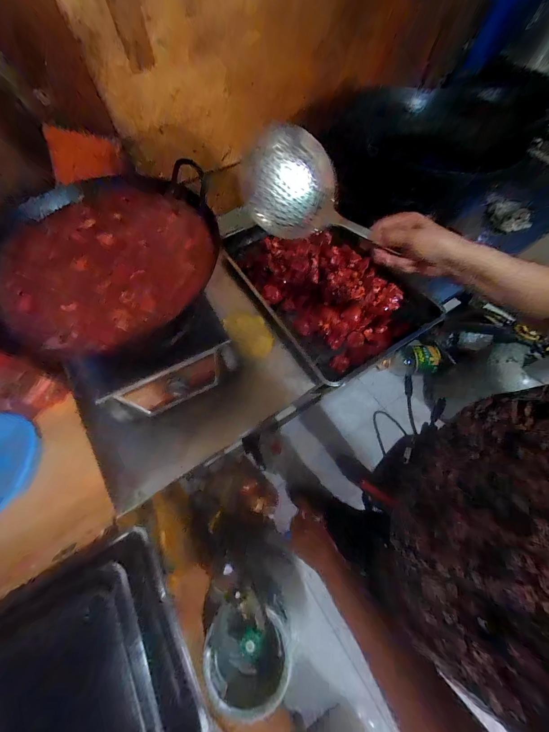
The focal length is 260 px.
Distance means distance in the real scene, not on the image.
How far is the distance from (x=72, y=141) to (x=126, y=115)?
0.14 m

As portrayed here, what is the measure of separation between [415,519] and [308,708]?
1.27 metres

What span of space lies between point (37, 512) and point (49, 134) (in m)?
0.89

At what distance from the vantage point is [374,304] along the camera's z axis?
0.72 m

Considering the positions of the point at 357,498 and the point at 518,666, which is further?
the point at 357,498

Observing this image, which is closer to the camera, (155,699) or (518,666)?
(518,666)

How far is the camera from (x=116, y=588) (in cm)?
55.8

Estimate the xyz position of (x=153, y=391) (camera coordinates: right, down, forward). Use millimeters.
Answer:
(-262, 56, 562)

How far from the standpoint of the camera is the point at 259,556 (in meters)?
0.96

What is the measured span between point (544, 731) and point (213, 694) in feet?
2.18

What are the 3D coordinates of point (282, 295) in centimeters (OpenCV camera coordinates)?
(2.2, -20.1, 73.7)

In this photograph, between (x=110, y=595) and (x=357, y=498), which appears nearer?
(x=110, y=595)

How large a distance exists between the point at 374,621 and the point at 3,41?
3.867 feet

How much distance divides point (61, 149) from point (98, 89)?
0.15 metres

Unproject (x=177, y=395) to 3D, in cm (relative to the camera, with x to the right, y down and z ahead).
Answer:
(-22.0, 6.8, 58.8)

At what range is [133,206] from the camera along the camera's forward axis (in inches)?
22.47

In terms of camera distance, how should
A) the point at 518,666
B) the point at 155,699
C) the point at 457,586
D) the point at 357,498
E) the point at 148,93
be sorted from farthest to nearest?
the point at 357,498 > the point at 148,93 > the point at 155,699 > the point at 457,586 > the point at 518,666

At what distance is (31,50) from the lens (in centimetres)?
50.8

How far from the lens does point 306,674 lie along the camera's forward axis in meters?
1.00

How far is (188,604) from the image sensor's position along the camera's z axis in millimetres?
881

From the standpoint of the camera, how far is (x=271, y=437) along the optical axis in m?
1.28

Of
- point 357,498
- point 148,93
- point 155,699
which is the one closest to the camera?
point 155,699

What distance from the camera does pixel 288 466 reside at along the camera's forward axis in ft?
4.12
